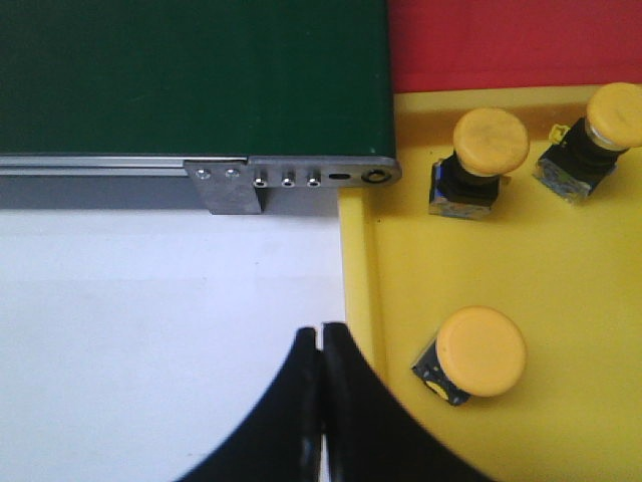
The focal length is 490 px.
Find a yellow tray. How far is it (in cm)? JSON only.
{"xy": [549, 261], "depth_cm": 30.7}
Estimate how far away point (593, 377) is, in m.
0.283
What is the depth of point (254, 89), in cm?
27.0
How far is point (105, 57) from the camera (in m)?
0.276
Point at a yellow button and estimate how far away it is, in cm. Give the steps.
Position in the image: (479, 343)
Opposite edges: (451, 381), (511, 321)
Size in pixels = sqrt((511 - 451)**2 + (381 - 321)**2) = 85 px
True size ~ 3.8 cm
Distance from the camera = focal length * true size / size in pixels = 490 * 3.8 / 85 = 21.9 cm
